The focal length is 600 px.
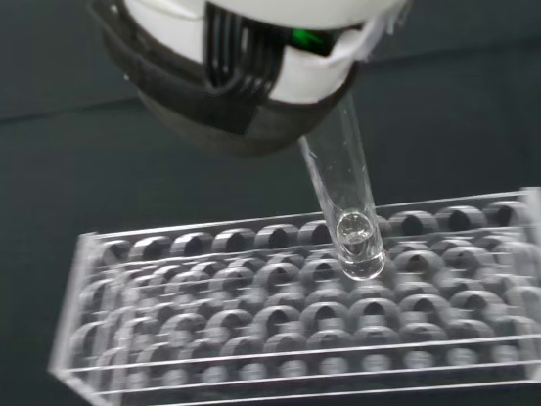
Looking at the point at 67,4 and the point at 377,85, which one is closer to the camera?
the point at 377,85

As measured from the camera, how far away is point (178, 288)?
1.277ft

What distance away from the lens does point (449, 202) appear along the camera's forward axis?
0.39 m

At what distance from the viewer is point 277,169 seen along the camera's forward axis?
0.44 m

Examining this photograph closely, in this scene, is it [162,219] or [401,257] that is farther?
[162,219]

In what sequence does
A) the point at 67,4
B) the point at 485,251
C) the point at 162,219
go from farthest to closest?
the point at 67,4, the point at 162,219, the point at 485,251

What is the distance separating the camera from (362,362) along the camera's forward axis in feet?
1.15

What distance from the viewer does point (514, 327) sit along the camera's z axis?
34.5 cm

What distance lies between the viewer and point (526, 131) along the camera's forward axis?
1.403ft

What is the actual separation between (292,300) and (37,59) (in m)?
0.36

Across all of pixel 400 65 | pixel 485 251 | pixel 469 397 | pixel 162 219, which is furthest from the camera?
pixel 400 65

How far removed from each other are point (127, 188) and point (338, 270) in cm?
17.9

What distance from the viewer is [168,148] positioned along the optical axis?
47.5 centimetres

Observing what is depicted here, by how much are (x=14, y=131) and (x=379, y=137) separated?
0.31 metres

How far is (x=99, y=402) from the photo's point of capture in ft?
1.19

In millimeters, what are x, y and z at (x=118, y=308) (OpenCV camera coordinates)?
(-95, 67, 377)

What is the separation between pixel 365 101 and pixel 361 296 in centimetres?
16.9

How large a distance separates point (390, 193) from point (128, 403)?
21.8cm

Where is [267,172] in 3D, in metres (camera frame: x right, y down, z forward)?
(-0.002, -0.023, 0.444)

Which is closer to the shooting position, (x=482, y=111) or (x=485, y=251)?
(x=485, y=251)

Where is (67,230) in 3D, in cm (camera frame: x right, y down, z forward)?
(-15.0, 2.0, 44.4)

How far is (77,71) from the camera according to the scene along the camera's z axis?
0.55 m

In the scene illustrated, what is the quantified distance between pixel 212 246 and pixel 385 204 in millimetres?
122
